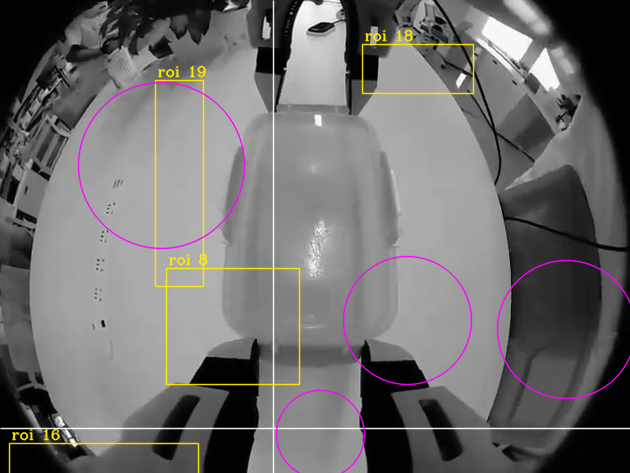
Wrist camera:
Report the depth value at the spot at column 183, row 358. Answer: Around 0.164 m
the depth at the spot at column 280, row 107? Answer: Around 0.148 m
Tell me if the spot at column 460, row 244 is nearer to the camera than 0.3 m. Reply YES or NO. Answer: YES
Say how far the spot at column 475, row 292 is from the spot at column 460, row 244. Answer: Around 0.063 m
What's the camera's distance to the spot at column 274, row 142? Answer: Around 0.197 m
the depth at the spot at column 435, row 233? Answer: Around 0.204 m
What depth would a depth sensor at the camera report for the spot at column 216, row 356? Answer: Around 0.079 m
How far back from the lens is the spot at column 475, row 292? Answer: Around 0.190 m
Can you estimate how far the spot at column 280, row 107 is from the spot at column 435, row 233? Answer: Around 0.203 m
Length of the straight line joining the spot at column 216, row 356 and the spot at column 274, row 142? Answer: Around 0.198 m
